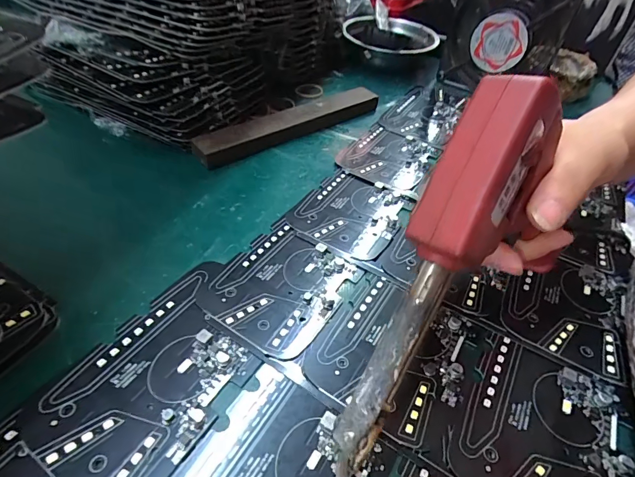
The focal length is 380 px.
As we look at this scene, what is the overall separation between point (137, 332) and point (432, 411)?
0.16m

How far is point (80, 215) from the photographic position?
0.913ft

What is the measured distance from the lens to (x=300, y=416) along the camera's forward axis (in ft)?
0.61

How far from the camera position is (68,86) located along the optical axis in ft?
1.17

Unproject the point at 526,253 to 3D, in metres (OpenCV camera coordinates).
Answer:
(0.113, 0.008, 0.205)

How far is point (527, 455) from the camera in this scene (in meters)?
0.18

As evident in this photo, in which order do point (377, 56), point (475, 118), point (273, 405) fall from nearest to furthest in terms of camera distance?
point (475, 118) < point (273, 405) < point (377, 56)

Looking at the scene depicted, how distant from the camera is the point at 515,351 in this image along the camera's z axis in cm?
21.7

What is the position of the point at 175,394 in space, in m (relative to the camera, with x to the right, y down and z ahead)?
(-0.071, 0.077, 0.188)

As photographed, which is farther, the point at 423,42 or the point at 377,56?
the point at 423,42

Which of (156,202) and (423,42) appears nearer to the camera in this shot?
(156,202)

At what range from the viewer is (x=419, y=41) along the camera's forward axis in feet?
1.75

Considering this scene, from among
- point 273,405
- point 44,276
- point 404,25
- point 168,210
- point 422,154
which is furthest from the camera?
point 404,25

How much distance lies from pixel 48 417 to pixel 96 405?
0.065ft

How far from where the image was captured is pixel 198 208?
28.9 cm

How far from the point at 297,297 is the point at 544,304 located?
0.514 feet

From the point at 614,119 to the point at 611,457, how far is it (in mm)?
179

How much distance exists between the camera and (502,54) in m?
0.43

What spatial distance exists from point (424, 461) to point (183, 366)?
0.415 feet

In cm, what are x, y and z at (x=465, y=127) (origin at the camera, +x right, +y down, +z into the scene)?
(6.0, -4.6, 15.5)

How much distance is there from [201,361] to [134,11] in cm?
28.0

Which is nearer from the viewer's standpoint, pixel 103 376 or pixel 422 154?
pixel 103 376

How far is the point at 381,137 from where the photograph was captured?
1.246 feet
